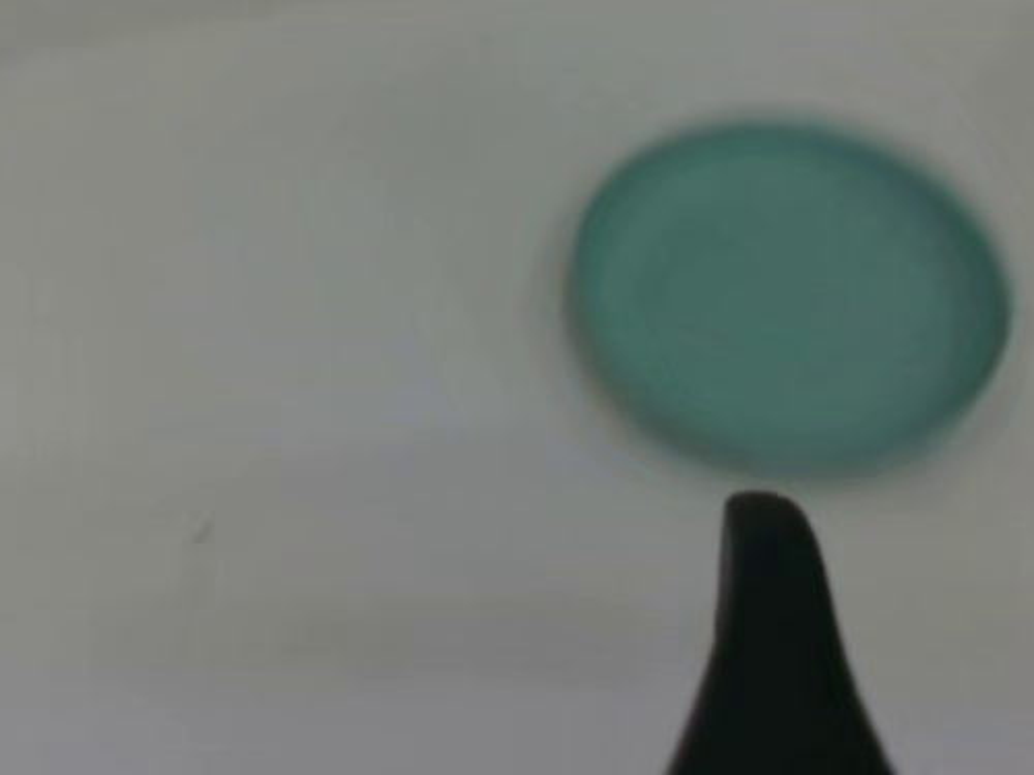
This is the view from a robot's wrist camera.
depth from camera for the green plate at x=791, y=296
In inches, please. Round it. about 23in
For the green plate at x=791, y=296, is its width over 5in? yes
